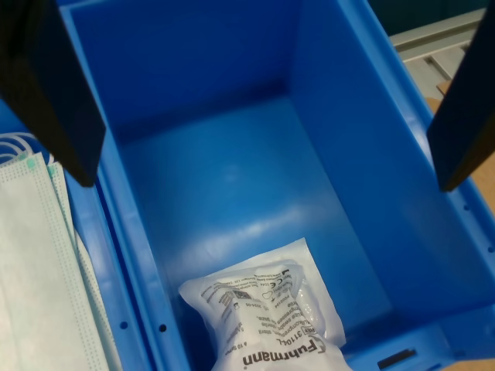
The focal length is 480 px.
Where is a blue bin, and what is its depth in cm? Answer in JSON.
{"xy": [267, 121], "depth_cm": 35.8}
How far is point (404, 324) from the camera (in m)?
0.287
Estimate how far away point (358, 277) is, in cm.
31.1
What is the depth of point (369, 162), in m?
0.276
